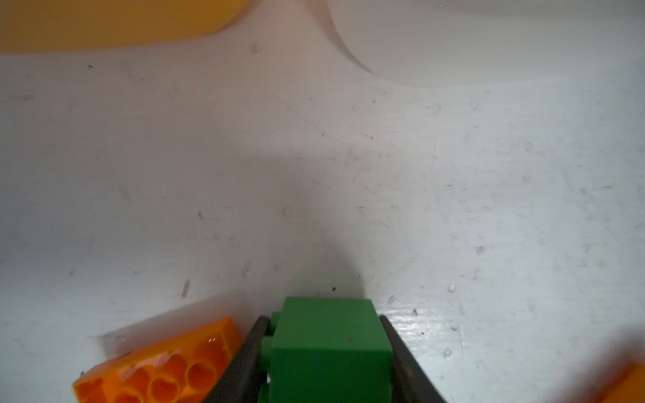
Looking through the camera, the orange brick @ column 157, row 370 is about 94 millimetres away.
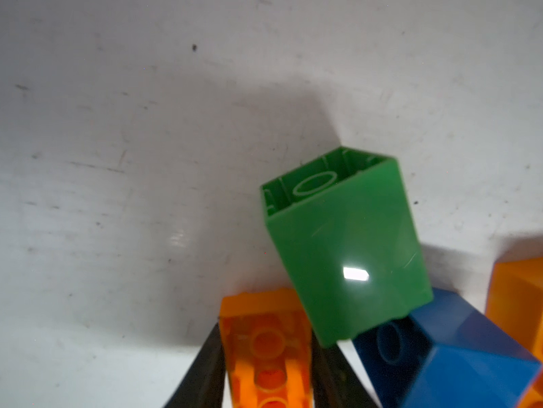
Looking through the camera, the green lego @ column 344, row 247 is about 54 millimetres away.
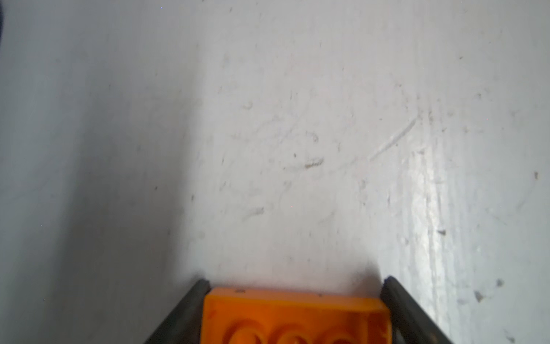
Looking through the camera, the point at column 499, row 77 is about 100 millimetres away.
